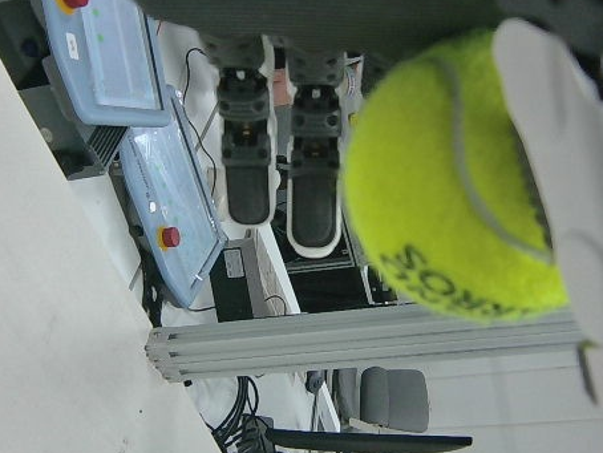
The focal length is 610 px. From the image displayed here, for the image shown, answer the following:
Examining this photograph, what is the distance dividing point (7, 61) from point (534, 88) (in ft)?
2.259

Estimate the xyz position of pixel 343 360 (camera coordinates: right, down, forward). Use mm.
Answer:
(45, 144, 663)

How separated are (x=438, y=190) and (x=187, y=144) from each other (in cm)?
90.0

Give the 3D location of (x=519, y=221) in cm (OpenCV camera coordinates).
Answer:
(4.9, -0.1, 13.5)

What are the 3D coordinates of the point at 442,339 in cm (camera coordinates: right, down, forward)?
(14.5, 11.5, 62.9)

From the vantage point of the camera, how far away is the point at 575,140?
0.295 ft

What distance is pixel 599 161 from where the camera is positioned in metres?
0.089

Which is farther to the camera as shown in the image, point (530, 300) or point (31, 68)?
point (31, 68)

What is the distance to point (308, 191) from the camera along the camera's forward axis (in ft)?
0.707

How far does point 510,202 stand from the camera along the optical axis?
0.439 feet

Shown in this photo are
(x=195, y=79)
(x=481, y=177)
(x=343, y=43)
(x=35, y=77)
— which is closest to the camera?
(x=343, y=43)

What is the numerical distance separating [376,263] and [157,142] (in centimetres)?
78.1

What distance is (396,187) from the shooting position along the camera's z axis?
143 millimetres

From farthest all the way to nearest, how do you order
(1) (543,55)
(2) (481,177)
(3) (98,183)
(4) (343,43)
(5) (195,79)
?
(5) (195,79) → (3) (98,183) → (2) (481,177) → (4) (343,43) → (1) (543,55)

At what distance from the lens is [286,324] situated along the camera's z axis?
26.27 inches

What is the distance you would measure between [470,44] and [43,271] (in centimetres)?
51.1

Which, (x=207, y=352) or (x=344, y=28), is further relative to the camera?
(x=207, y=352)

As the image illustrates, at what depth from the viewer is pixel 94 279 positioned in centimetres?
61.9

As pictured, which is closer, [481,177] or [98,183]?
[481,177]

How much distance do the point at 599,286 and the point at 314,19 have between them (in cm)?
6.5

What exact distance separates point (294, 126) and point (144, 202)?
668mm

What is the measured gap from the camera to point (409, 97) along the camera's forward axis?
0.399 feet

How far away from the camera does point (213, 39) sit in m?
0.154
